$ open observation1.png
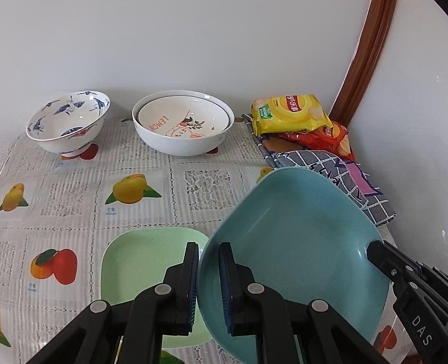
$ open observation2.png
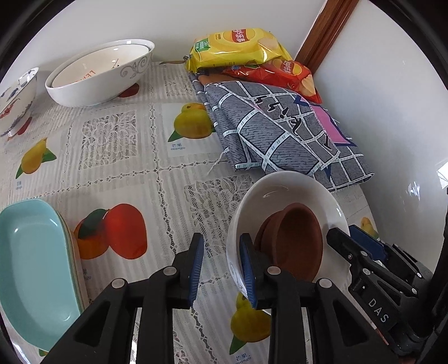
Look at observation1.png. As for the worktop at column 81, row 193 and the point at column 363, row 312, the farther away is the worktop at column 81, row 193.
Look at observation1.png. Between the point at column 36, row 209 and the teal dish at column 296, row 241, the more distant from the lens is the point at column 36, row 209.
